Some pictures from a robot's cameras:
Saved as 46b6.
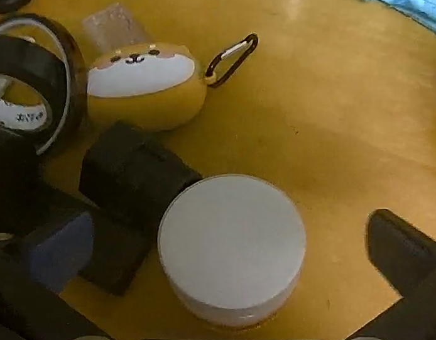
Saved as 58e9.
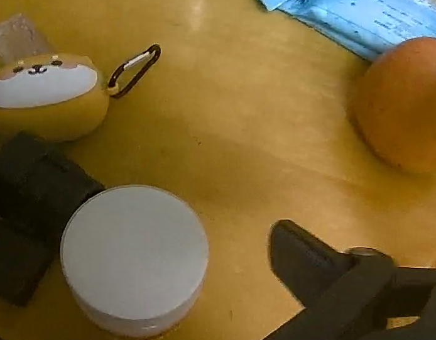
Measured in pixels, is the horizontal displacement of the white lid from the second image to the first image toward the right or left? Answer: right
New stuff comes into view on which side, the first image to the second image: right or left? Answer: right
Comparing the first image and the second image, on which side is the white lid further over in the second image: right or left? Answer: left
